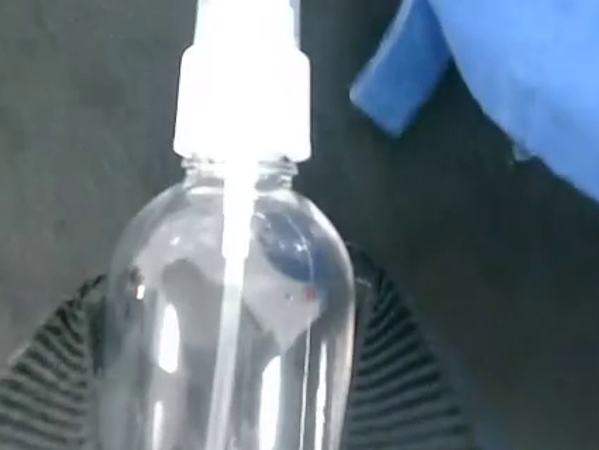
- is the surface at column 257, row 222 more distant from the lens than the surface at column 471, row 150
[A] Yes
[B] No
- B
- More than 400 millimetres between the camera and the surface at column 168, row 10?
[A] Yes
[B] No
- B
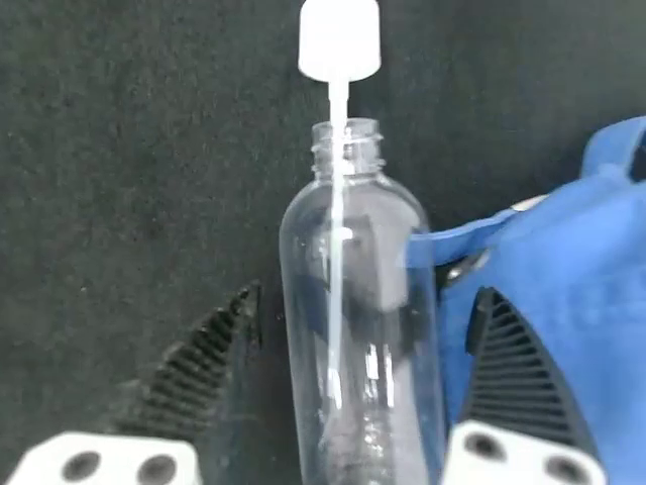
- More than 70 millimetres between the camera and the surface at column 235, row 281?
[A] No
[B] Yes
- B
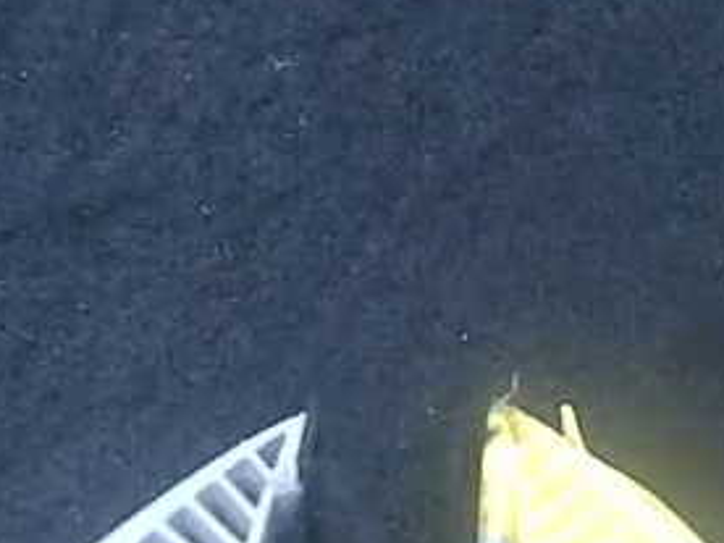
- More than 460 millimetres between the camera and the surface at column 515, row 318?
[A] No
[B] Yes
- A
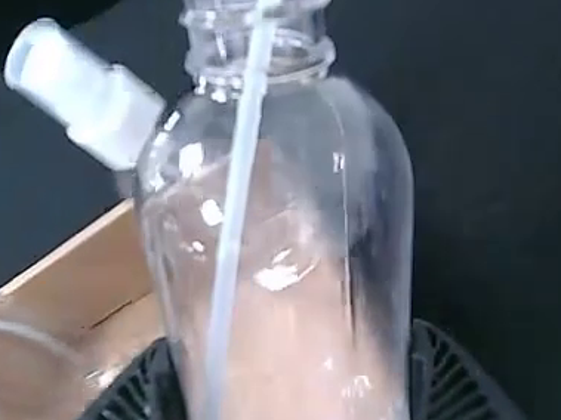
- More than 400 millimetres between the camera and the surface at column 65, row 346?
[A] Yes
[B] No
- B
